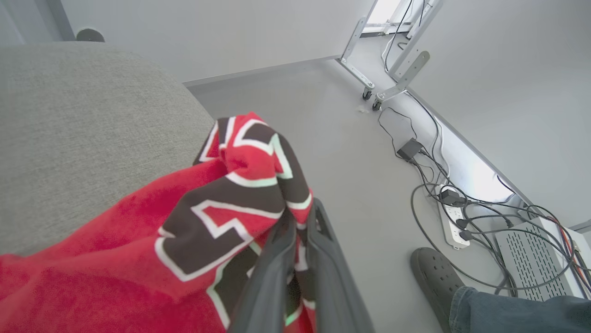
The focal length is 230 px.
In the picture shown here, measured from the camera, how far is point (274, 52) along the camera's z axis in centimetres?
68.3

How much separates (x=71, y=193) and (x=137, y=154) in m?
0.058

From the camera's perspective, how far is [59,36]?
35.1 centimetres

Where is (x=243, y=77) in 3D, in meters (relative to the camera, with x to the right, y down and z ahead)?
(-0.156, -0.263, 0.689)

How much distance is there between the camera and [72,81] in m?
0.234

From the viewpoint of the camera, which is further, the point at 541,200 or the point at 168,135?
the point at 541,200

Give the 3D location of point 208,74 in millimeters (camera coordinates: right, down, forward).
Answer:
(-233, -243, 608)

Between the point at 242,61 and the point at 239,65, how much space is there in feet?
0.045

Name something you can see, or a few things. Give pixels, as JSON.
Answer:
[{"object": "power strip", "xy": [453, 212]}, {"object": "dark clog", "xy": [434, 278]}, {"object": "garment", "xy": [139, 221]}]

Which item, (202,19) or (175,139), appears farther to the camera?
(202,19)

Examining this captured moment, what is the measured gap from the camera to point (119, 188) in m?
0.189

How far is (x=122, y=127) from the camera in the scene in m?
0.227

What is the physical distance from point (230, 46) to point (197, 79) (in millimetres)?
121

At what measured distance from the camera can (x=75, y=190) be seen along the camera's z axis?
17.8 cm

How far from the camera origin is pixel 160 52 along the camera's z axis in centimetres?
49.6

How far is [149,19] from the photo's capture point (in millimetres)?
434

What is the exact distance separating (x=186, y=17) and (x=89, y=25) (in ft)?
0.563
